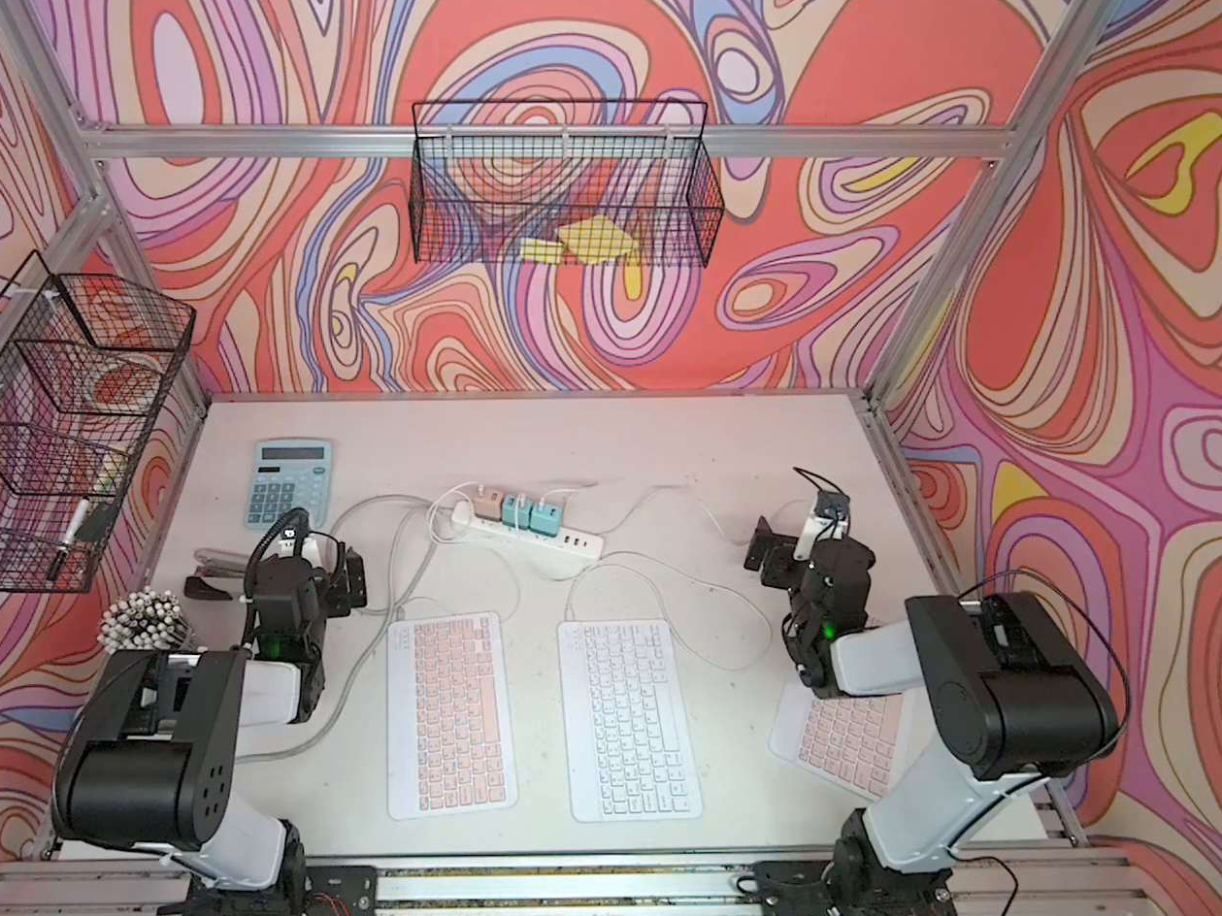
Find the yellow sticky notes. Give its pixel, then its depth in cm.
(598, 238), 92.6 cm
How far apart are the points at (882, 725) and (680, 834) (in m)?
0.29
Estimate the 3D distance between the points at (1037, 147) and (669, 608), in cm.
75.4
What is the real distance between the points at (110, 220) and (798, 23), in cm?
90.9
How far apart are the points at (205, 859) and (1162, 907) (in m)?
0.95
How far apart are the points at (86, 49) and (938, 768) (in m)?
1.14
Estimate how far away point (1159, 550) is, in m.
0.73
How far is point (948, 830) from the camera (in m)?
0.57
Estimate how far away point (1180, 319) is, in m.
0.70
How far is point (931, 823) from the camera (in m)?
0.58
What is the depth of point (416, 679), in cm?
90.8
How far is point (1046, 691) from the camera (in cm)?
49.1
